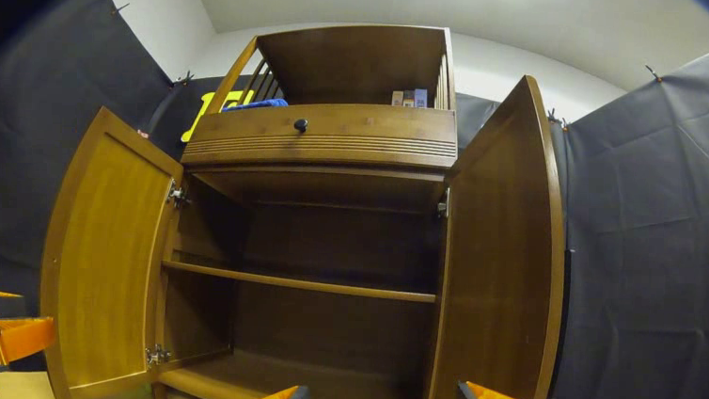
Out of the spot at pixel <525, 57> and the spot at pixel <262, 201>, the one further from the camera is the spot at pixel <525, 57>.
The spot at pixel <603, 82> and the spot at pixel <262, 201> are 318 cm apart.
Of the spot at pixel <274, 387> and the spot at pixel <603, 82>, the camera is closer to the spot at pixel <274, 387>.
